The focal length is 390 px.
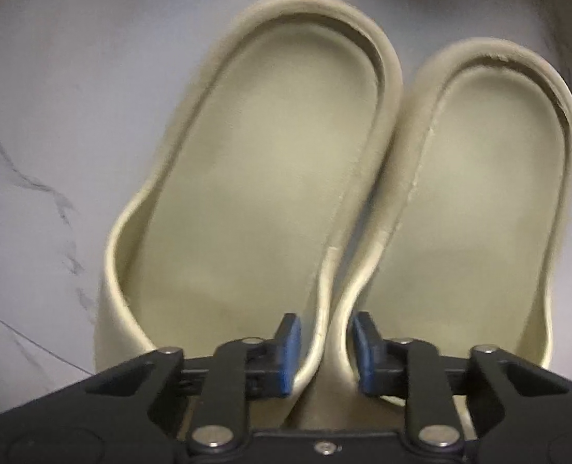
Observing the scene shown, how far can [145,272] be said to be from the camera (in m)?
0.153

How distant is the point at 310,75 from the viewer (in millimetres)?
138

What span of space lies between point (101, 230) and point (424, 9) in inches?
7.74

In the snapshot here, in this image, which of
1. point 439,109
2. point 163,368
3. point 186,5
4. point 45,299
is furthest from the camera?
point 45,299

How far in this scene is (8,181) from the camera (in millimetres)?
191

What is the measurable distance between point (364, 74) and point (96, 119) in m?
0.134

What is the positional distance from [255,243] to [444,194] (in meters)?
0.074

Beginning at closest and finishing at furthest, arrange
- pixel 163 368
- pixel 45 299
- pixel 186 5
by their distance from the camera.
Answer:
pixel 163 368 < pixel 186 5 < pixel 45 299

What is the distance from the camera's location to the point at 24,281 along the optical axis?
20.8cm

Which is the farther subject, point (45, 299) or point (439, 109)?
point (45, 299)

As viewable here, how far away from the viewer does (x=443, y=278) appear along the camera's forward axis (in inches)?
5.56

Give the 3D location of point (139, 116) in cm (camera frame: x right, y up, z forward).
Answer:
(-7.3, 5.6, 17.6)

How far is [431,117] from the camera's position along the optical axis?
5.26 inches

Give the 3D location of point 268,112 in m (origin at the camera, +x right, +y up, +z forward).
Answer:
(-0.007, 0.046, 0.144)

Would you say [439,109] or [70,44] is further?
[70,44]

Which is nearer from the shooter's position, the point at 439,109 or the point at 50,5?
the point at 439,109

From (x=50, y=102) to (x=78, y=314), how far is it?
0.408 ft

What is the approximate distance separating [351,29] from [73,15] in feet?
0.493

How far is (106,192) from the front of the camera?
0.187 meters

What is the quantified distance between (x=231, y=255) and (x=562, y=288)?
0.605 feet

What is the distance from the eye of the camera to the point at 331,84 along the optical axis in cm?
13.7

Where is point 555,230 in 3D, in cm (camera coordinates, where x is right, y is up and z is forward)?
(11.2, 0.1, 13.5)

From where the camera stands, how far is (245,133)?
0.484 ft
